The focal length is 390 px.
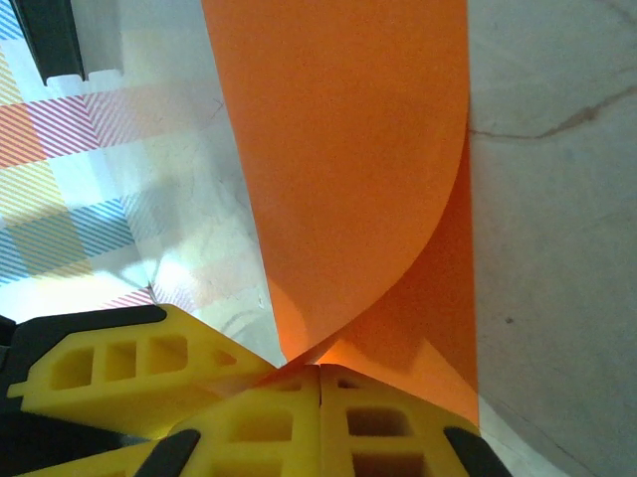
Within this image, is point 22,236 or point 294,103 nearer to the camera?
point 294,103

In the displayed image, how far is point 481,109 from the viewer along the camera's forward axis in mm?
63

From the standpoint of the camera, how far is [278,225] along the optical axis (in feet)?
0.467

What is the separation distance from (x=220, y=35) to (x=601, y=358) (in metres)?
0.135

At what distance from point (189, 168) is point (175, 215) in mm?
84

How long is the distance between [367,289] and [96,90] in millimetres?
451

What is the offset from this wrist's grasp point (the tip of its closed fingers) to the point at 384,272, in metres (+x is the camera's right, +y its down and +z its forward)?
(0.016, -0.027, 0.006)

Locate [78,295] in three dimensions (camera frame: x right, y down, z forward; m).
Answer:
(-0.408, 0.097, 0.671)

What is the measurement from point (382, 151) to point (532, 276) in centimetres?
3.9

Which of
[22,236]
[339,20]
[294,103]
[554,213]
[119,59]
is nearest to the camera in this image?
[554,213]

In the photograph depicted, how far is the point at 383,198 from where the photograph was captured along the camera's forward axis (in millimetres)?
90

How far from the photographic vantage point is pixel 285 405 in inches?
2.82

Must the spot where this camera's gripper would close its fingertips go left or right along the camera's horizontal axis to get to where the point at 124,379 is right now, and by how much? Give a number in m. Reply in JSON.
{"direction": "left", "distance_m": 0.053}

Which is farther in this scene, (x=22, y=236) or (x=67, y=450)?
(x=22, y=236)

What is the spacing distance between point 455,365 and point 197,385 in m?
0.064

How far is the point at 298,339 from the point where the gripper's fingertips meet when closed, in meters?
0.070

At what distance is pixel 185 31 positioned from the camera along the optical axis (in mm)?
155

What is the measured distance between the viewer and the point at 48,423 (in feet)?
0.332

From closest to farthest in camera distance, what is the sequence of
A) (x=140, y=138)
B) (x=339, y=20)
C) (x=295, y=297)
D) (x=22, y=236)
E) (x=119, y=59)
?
(x=339, y=20) < (x=295, y=297) < (x=119, y=59) < (x=140, y=138) < (x=22, y=236)

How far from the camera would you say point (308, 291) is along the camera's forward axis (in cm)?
14.0

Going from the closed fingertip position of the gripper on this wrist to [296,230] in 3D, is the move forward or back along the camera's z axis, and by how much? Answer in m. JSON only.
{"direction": "forward", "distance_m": 0.039}

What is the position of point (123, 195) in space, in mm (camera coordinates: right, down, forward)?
(-265, -62, 541)

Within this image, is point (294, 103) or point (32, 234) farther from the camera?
point (32, 234)

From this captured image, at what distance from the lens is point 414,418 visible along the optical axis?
0.066 meters

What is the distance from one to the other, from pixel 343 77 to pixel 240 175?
0.081 m

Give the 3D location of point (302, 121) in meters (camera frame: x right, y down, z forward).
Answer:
(-0.003, -0.033, 0.107)

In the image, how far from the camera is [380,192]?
90 millimetres
